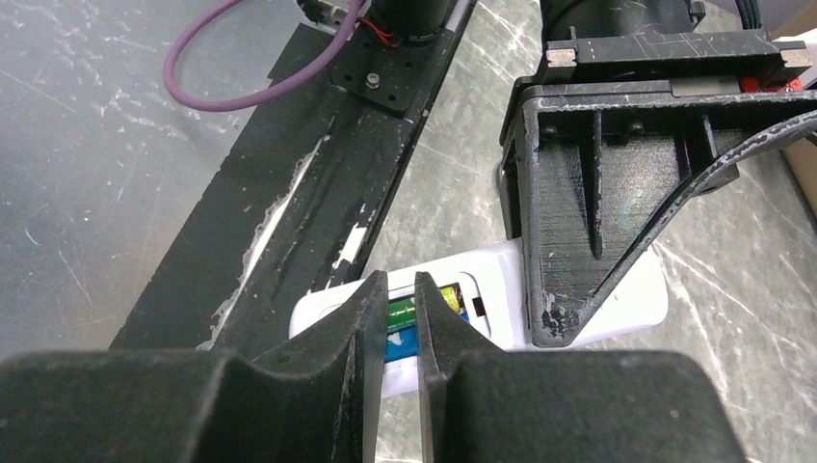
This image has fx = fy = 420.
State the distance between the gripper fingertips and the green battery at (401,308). Approximately 0.4 inches.
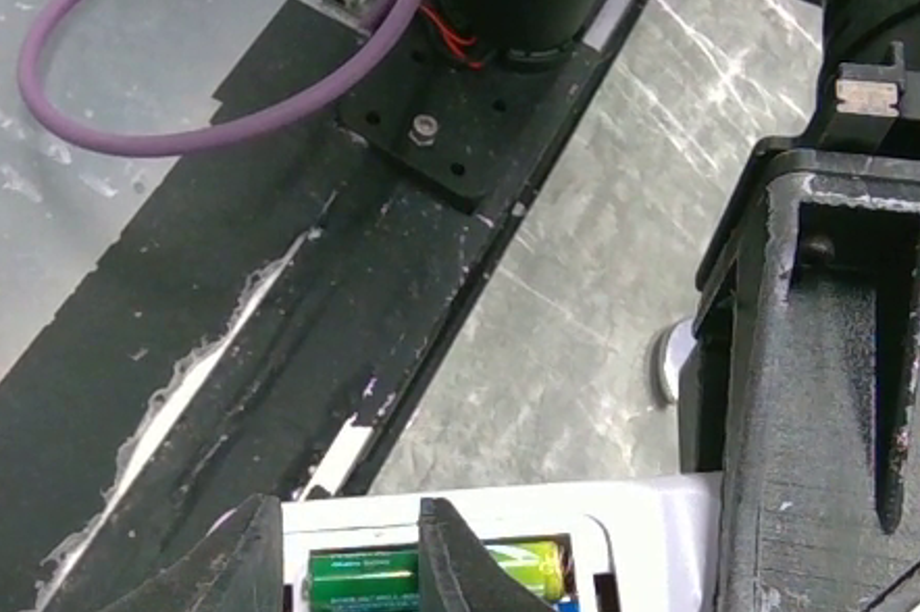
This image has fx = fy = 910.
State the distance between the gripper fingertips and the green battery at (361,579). Approximately 0.5 inches.
